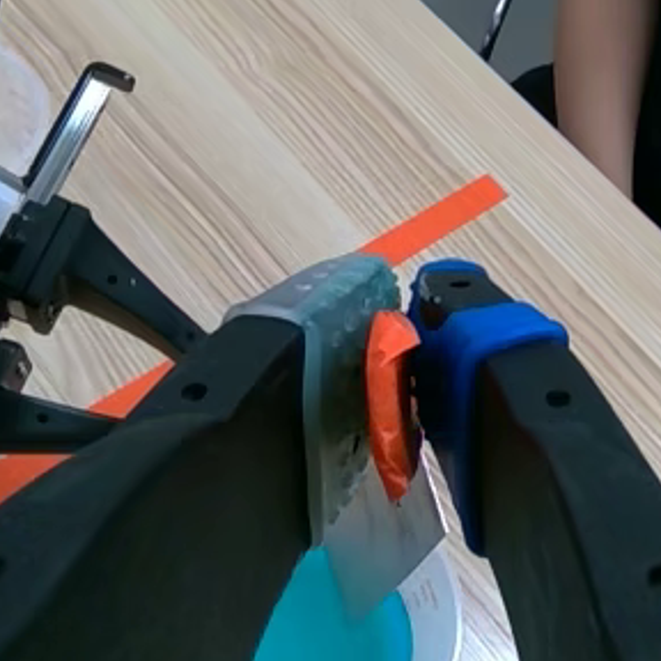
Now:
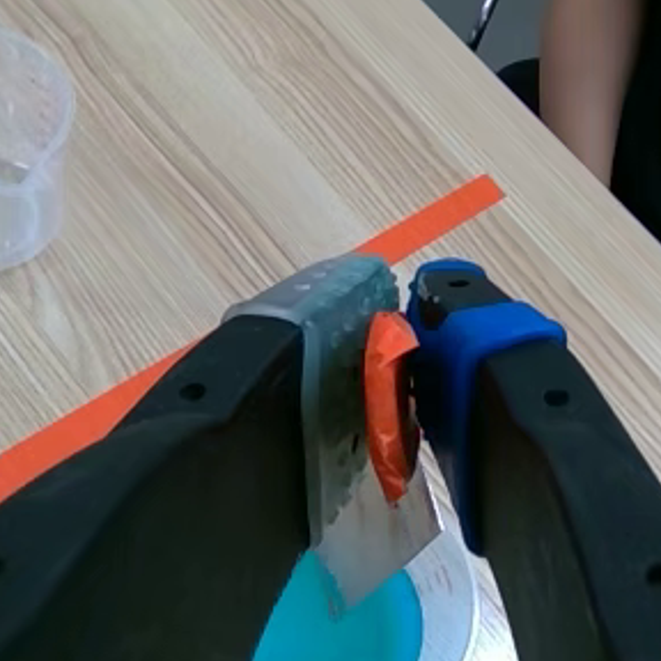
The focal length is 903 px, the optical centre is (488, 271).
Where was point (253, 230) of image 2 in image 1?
[245, 238]
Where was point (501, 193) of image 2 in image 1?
[504, 194]
